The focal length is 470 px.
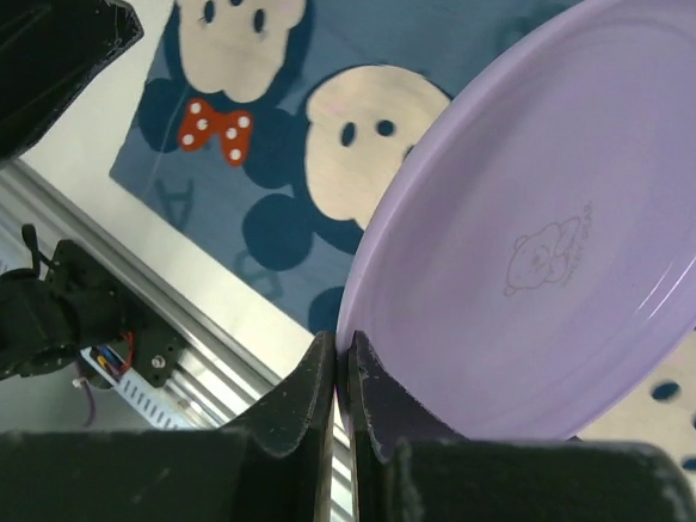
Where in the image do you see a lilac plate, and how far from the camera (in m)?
[558,246], 0.181 m

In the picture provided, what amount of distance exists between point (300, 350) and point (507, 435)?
10.33 inches

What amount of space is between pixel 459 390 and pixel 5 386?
67.5 cm

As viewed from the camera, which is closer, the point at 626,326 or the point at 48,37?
the point at 48,37

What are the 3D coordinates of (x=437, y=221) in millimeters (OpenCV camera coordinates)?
(28, -12, 144)

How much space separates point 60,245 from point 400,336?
516 mm

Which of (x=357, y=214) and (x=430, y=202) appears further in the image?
(x=357, y=214)

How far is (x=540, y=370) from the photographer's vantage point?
0.210m

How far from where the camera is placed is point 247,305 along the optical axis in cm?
45.7

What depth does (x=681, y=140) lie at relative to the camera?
170 mm

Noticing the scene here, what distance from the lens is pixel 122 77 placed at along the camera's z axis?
1.572ft

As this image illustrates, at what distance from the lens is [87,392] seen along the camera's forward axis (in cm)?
56.4

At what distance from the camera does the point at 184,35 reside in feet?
1.451

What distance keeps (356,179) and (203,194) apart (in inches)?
6.31

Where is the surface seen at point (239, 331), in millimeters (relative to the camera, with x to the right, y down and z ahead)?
(-108, 70, 466)

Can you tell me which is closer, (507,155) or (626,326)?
(507,155)

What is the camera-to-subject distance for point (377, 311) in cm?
14.5

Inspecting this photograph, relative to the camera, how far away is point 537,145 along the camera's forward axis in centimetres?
14.6

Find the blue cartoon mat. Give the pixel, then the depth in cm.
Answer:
(271, 163), 42.5 cm
